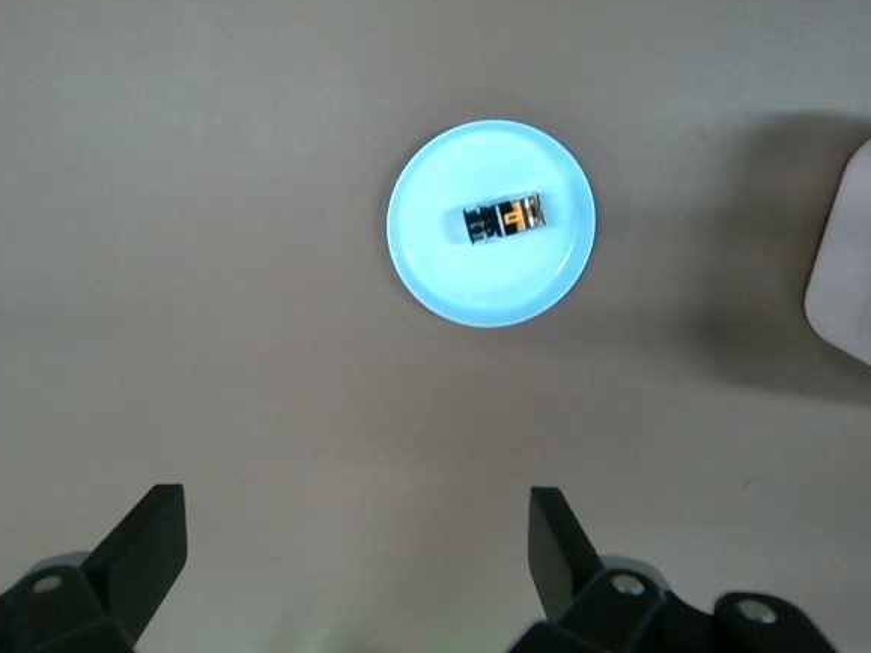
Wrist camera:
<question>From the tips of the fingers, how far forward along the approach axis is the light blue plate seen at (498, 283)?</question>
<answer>15.4 inches</answer>
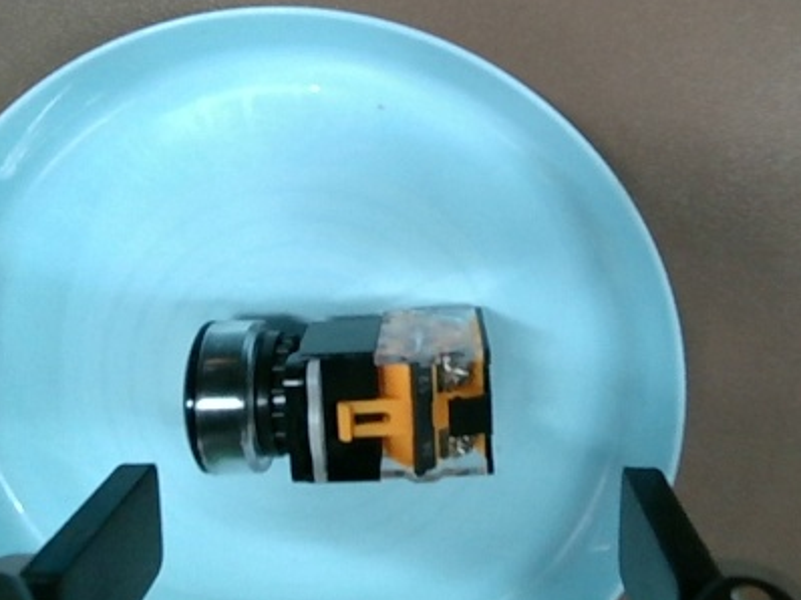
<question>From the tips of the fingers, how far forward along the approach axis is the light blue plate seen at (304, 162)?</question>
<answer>1.1 inches</answer>
